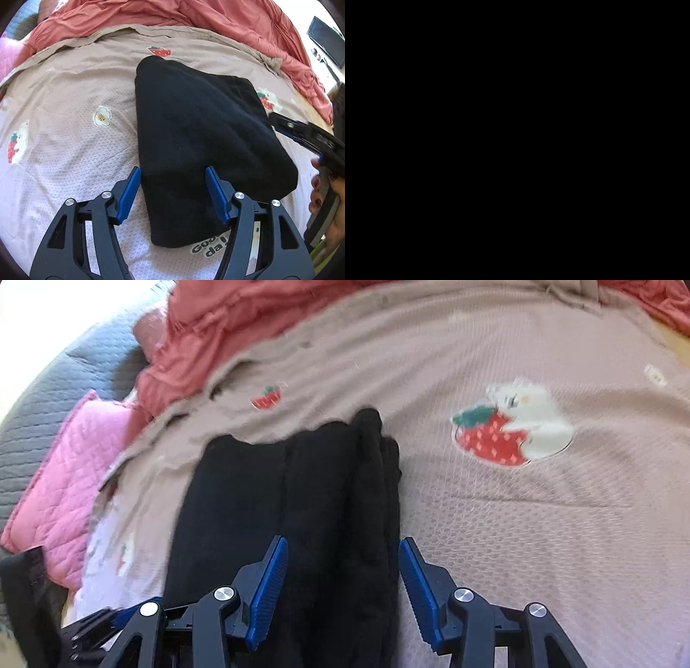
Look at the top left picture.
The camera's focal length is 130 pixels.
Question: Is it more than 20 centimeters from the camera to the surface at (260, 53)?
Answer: yes

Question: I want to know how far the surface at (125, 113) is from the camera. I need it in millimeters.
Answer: around 181 millimeters

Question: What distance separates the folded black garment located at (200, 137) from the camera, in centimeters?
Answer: around 12.2 centimeters

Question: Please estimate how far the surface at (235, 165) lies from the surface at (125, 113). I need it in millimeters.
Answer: around 156 millimeters

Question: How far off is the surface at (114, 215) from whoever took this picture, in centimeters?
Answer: around 6.0 centimeters

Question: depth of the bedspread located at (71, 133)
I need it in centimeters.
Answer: around 15.0 centimeters

